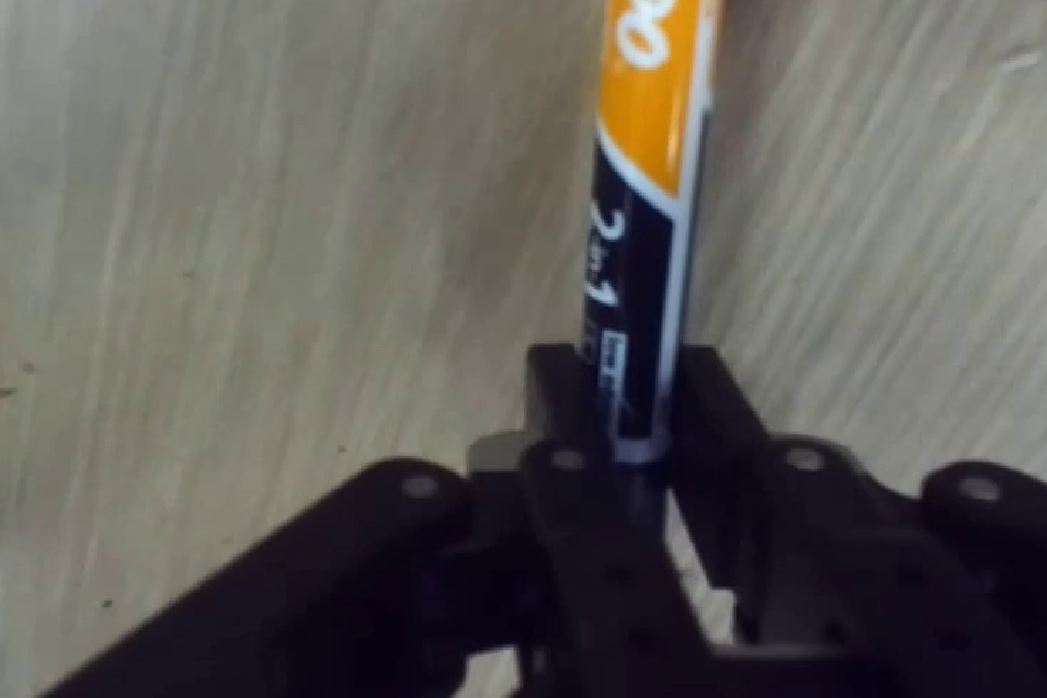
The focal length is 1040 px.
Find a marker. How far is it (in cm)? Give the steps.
Pixel: (644, 124)
Edges: (598, 110), (707, 121)
Size in the image = √((707 - 598)² + (121 - 110)²) = 110 px
Real size ≈ 1.4 cm
Distance = focal length · real size / size in the image = 1040 · 1.4 / 110 = 13.2 cm
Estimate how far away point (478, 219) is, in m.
0.180
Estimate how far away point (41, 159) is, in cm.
18.6
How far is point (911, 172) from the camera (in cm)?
16.7
